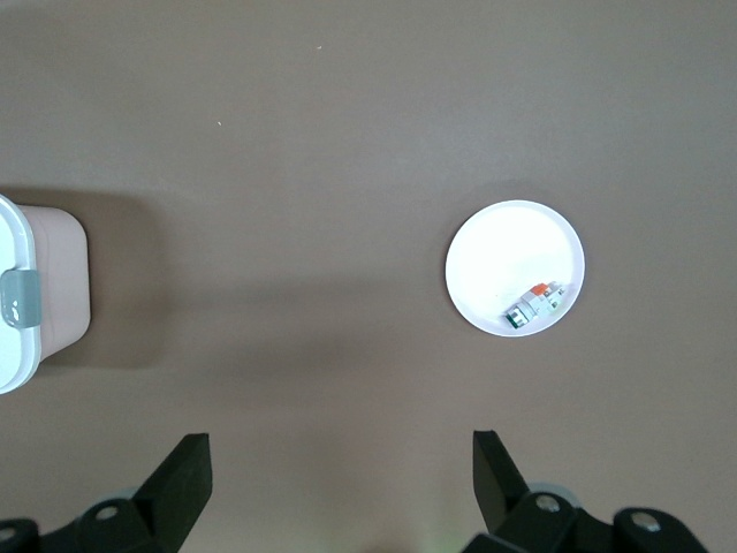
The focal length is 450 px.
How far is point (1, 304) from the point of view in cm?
48.8

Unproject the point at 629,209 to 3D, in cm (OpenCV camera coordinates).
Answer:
(34.5, -9.3, 59.1)

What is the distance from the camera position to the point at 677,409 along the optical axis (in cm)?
63.1

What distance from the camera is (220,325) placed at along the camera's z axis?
2.116 feet

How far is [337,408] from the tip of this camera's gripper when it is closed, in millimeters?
511

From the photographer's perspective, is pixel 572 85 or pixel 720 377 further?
pixel 720 377

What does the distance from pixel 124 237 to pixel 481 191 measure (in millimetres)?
504

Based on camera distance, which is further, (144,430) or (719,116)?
(144,430)

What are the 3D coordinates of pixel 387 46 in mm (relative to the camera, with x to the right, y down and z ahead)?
(21, -301, 575)

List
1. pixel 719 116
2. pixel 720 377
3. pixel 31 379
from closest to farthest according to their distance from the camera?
pixel 719 116
pixel 720 377
pixel 31 379

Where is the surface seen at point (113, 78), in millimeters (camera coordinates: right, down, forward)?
(-350, -270, 598)

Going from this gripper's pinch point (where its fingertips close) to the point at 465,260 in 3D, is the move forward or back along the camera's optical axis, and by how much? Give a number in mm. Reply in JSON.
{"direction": "forward", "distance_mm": 443}

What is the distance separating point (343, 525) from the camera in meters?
0.686

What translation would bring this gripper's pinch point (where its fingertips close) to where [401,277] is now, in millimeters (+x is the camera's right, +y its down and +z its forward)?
(53, -62, 457)

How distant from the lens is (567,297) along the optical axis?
600 mm

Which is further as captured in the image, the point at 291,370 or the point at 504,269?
the point at 291,370

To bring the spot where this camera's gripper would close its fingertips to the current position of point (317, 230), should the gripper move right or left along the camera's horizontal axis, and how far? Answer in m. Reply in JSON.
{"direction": "left", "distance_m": 0.064}

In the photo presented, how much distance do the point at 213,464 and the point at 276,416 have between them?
5.16 inches

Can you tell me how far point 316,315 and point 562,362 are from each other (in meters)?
0.356

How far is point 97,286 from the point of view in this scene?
0.644 meters

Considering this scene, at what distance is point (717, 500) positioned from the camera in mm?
649

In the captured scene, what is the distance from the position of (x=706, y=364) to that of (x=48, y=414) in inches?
38.31

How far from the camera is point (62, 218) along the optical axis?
0.590 m

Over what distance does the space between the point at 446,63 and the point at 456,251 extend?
9.62 inches

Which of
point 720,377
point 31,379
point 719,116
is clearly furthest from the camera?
point 31,379

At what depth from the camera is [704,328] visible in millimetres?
611

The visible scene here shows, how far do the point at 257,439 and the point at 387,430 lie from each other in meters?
0.197
